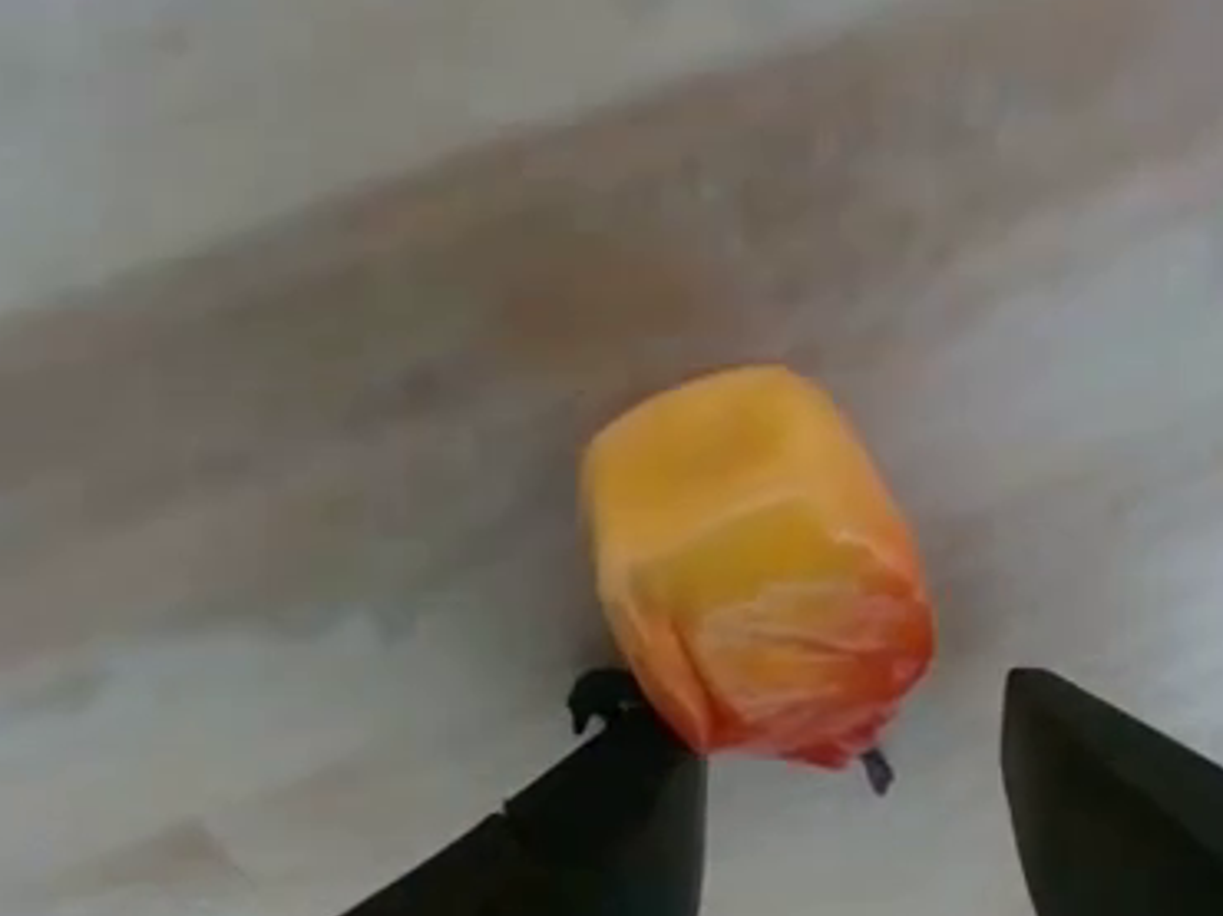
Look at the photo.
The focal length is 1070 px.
Q1. Can I get the width of the elongated red-orange fruit located at 758,577?
A1. 2.3 cm

Q2. Along whichever side is longest, how long is the elongated red-orange fruit located at 758,577?
A2. 3.4 cm

Q3. What is the depth value of the elongated red-orange fruit located at 758,577?
A3. 7.6 cm

